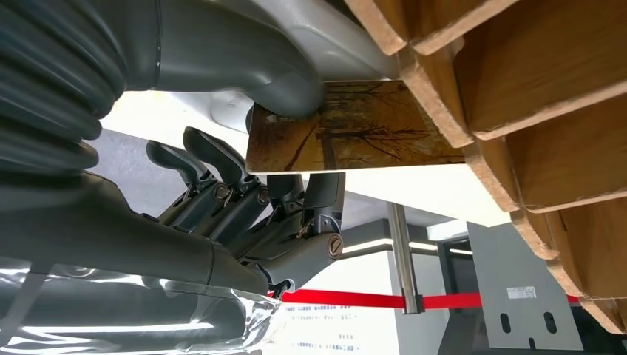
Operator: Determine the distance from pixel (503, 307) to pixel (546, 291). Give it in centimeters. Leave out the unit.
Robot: 10.7
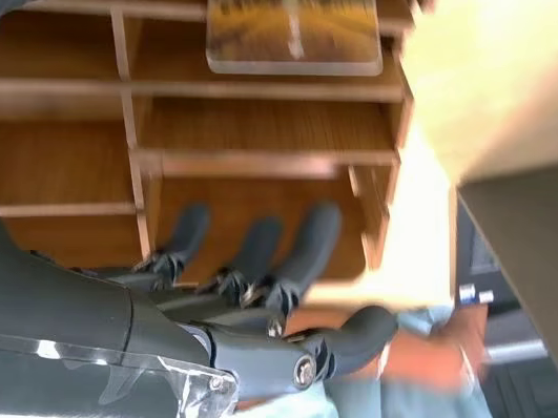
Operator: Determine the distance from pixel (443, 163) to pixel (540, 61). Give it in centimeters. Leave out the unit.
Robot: 9.5
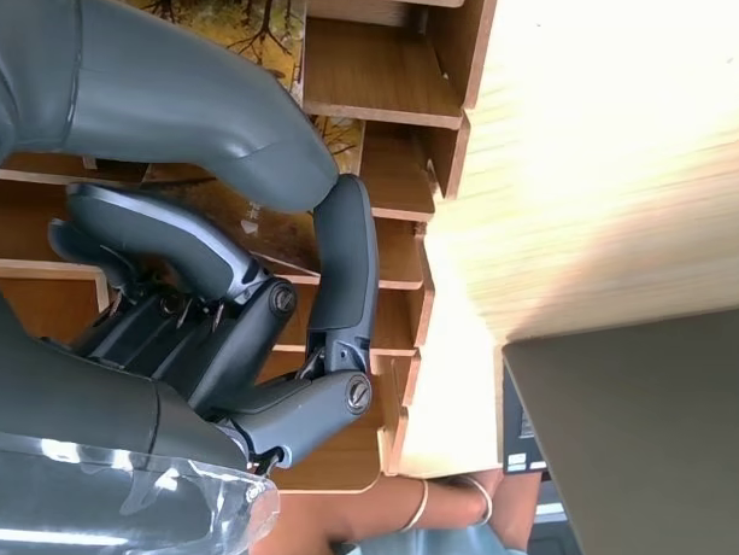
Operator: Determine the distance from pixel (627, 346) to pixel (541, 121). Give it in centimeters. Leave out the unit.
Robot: 17.3
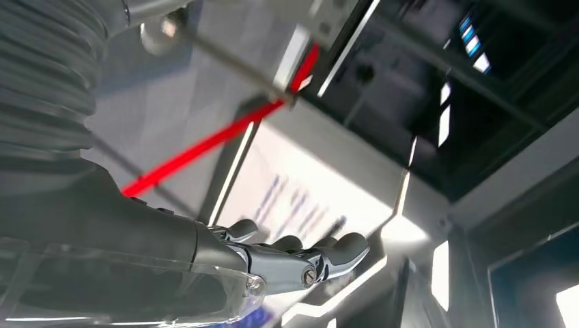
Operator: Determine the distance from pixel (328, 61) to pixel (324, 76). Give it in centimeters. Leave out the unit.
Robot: 5.2
